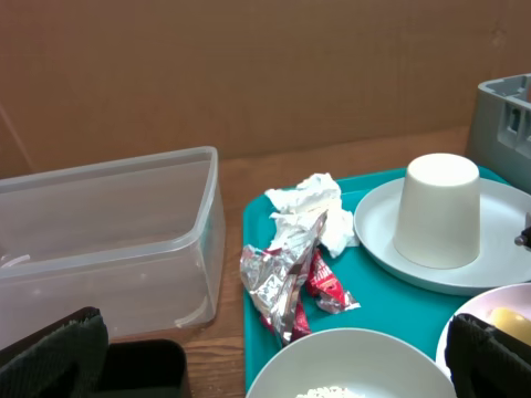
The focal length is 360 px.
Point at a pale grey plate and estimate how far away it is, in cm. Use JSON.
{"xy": [506, 265], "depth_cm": 31.4}
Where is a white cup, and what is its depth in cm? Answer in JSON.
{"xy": [437, 232], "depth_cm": 30.5}
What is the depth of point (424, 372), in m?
0.205
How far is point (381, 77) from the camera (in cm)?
56.5
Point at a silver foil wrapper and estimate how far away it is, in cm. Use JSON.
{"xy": [274, 270], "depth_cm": 29.1}
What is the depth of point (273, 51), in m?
0.547
